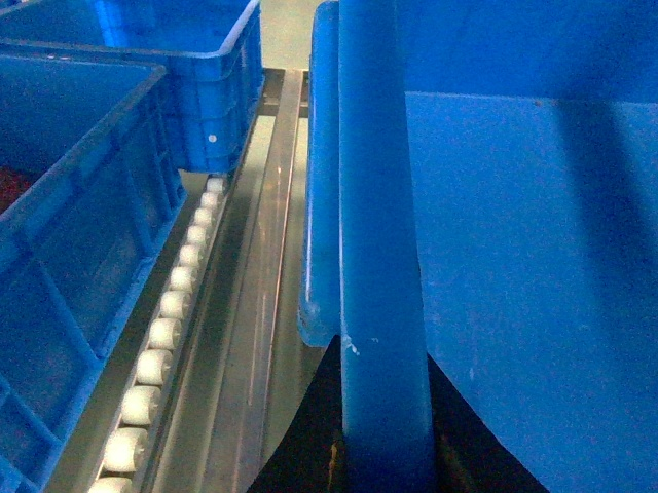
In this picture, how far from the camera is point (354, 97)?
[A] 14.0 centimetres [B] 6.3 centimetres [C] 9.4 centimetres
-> [C]
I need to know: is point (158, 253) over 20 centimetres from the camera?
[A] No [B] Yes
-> [B]
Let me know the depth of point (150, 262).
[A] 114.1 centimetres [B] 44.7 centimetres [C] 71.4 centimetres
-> [B]
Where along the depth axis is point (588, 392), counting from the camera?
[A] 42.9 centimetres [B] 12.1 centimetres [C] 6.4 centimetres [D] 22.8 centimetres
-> [D]
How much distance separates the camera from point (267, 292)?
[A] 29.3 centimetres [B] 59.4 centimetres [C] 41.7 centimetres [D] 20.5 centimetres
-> [C]
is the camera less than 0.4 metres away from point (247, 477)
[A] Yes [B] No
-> [A]
